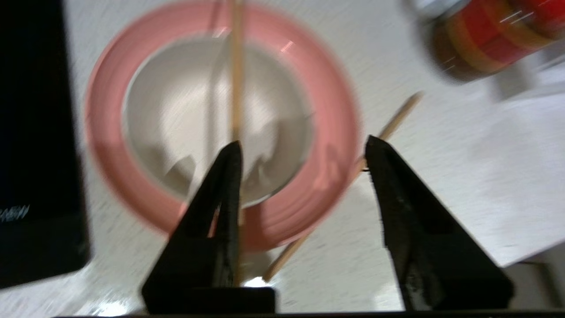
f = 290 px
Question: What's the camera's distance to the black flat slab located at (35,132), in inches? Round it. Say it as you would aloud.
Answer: eight inches

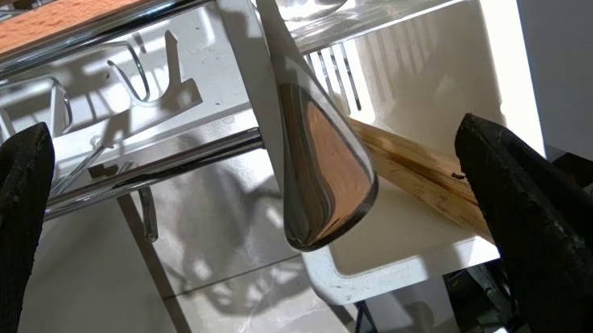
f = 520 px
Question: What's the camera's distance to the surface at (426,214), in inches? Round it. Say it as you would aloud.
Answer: seven inches

